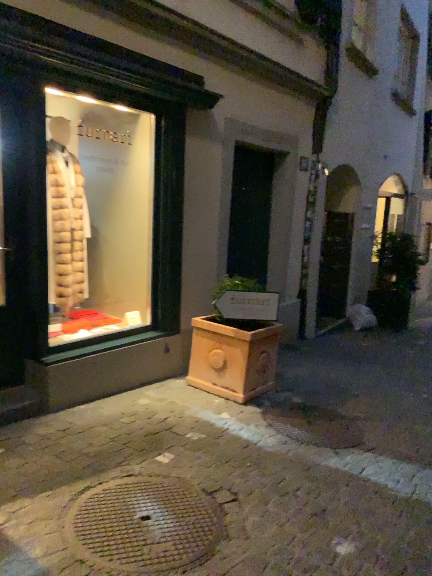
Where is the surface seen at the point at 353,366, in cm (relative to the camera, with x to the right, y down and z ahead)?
(142, 87, 491)

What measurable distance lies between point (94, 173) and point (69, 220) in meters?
0.57

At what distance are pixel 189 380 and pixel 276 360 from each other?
1333mm

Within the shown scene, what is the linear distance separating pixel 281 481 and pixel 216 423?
30.5 inches

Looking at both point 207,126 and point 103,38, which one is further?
point 207,126

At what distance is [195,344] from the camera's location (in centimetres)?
390

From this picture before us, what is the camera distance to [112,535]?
6.57ft

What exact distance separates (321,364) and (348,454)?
79.5 inches

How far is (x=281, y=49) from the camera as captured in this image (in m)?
4.84

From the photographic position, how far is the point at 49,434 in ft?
9.31

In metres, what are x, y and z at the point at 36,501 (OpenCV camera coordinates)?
(-0.81, 1.00, 2.17)

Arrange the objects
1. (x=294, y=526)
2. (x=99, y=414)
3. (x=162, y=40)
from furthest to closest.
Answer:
(x=162, y=40), (x=99, y=414), (x=294, y=526)

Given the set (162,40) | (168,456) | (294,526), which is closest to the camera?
(294,526)

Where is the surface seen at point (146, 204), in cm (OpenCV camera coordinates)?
(-57, -63, 393)

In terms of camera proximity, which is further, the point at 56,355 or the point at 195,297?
the point at 195,297

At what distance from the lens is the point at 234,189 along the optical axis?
4762mm

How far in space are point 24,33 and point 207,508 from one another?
269cm

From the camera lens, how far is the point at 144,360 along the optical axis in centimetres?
385

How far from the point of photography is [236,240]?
4980 mm

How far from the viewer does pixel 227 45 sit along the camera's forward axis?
4.10 metres

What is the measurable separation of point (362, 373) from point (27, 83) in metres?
3.79

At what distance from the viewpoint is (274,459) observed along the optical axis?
278 centimetres

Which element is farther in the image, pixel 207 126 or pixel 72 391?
pixel 207 126
